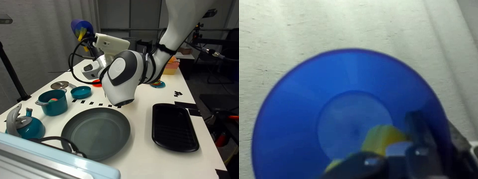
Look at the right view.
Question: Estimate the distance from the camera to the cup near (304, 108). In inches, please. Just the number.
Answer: 7

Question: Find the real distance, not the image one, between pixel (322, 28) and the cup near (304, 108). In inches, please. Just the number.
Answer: 54

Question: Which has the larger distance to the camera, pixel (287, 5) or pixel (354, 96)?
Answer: pixel (287, 5)

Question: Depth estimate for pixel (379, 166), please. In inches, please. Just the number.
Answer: 5

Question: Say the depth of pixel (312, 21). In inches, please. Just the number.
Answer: 59

